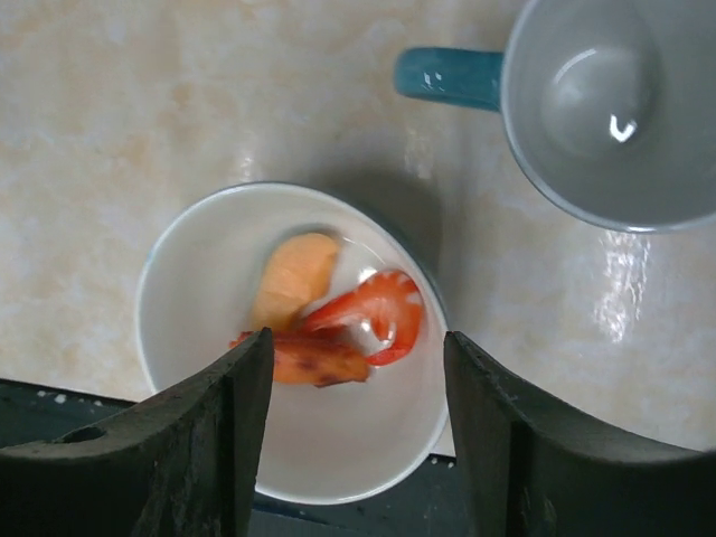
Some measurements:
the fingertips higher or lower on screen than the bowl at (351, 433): higher
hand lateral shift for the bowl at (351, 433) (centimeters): 0.6 left
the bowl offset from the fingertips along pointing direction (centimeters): 2.0
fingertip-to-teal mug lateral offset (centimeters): 12.8 right
